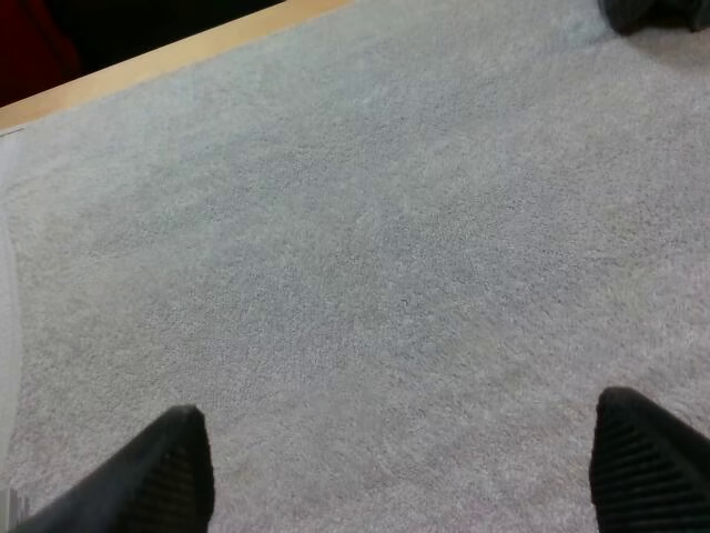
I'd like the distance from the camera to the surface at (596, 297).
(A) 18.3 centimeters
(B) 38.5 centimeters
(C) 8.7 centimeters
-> (B)
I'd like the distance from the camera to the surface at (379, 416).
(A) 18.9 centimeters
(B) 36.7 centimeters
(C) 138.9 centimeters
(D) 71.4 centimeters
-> (B)
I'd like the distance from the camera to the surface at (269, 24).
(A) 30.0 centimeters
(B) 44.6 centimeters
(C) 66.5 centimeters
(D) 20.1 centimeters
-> (C)
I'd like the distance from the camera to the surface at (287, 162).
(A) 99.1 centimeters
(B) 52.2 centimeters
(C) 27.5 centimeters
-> (B)
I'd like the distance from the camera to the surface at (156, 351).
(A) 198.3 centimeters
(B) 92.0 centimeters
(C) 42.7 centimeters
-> (C)
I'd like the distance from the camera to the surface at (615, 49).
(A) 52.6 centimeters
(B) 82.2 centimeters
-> (A)
